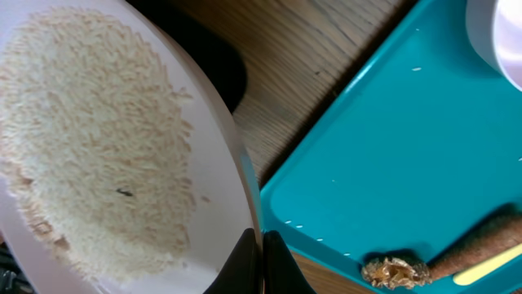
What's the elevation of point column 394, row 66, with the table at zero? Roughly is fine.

0 mm

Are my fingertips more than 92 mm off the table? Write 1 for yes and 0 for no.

1

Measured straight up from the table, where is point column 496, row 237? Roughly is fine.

23 mm

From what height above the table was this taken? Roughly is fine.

203 mm

